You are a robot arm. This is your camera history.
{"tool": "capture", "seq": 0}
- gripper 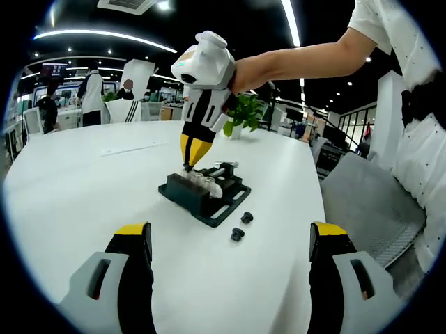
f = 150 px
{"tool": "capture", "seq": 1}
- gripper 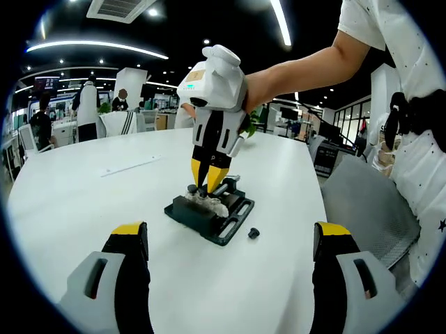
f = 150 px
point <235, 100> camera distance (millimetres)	168
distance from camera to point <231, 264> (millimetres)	176
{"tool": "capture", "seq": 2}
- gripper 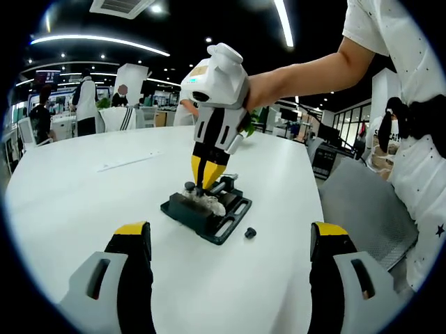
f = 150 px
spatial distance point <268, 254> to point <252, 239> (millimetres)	43
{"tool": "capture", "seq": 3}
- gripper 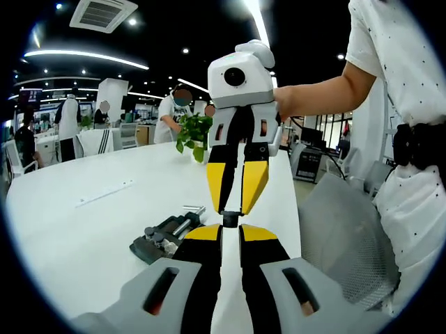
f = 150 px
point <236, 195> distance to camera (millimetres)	524
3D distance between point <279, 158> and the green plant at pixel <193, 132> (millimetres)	844
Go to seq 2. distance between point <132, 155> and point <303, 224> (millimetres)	595
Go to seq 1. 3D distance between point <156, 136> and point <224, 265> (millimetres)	972
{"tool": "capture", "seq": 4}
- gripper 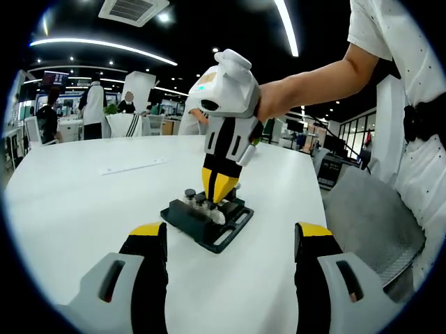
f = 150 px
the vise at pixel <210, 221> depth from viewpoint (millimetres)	208
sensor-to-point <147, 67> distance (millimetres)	3324
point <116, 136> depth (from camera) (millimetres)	823
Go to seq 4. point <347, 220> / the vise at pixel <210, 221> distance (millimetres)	333
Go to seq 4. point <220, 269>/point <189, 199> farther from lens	point <189, 199>
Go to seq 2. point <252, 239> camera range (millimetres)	231
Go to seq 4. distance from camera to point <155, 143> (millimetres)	852
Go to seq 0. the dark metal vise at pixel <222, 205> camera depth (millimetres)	262
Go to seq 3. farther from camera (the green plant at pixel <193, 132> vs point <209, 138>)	green plant at pixel <193, 132>
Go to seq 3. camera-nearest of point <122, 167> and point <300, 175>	point <122, 167>
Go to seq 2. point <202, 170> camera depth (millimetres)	234
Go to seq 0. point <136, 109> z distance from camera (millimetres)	949
